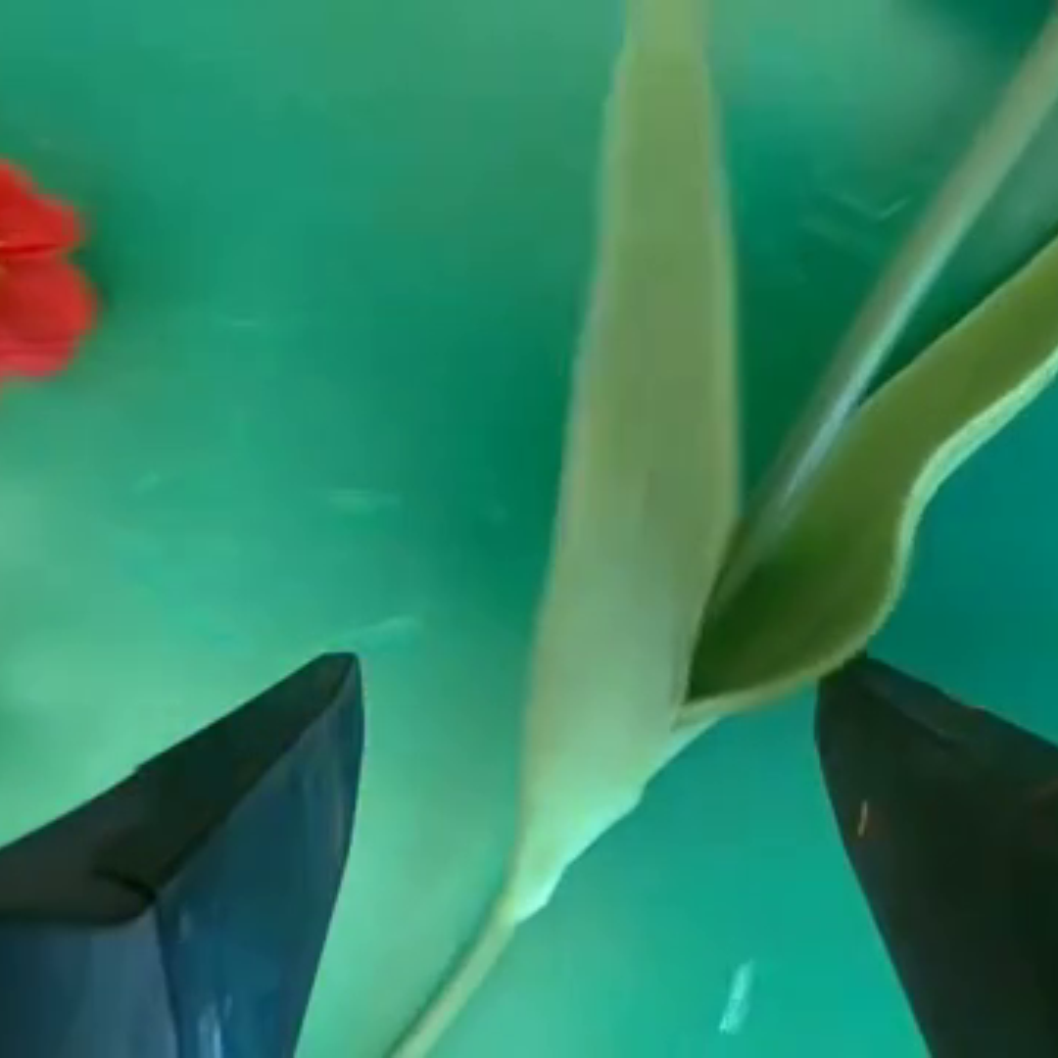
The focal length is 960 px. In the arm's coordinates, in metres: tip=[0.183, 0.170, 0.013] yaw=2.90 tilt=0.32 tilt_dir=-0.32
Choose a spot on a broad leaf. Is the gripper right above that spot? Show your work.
Broad leaf: pixel (812, 603)
Spot straight below the gripper: (603, 679)
Offset right in the picture ≈ 0.022 m
Offset up in the picture ≈ 0.013 m
Picture right, in the arm's axes = (cos(yaw), sin(yaw)) = (cos(2.90), sin(2.90)) = (-0.971, 0.239)
Picture up, in the arm's axes = (-sin(yaw), cos(yaw)) = (-0.239, -0.971)
Move = offset right * picture right + offset up * picture up = 0.022 * (-0.971, 0.239) + 0.013 * (-0.239, -0.971) = (-0.024, -0.007) m
Target = tip + move = (0.183, 0.170) + (-0.024, -0.007) = (0.159, 0.163) m
Distance to move = sqrt((-0.024)^2 + (-0.007)^2) = 0.025 m
Lined up (within 0.02 m)? 0.025 >= 0.02, so no
